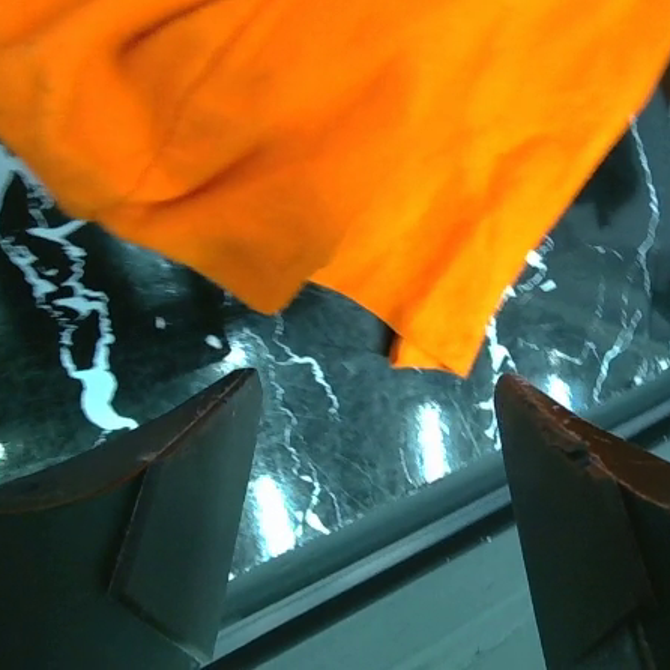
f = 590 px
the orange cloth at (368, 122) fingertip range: 7 centimetres
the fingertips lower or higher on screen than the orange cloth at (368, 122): lower
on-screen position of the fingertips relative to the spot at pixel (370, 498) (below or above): above
